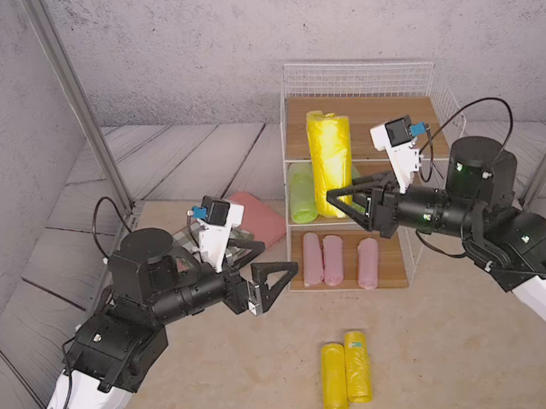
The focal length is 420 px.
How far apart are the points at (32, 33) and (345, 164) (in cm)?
74.9
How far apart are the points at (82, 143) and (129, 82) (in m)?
0.206
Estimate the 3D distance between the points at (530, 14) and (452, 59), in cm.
16.8
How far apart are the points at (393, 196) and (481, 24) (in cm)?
61.8
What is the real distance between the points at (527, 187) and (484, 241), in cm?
88.8
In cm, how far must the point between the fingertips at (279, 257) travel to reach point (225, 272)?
10.8
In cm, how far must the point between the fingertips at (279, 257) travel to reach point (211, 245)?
11.6
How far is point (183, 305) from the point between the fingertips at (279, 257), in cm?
15.9
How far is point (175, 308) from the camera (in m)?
0.516
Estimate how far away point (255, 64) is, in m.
0.967
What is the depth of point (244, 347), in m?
0.943
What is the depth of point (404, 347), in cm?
94.7
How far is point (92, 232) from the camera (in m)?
0.432
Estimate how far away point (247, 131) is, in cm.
109.6
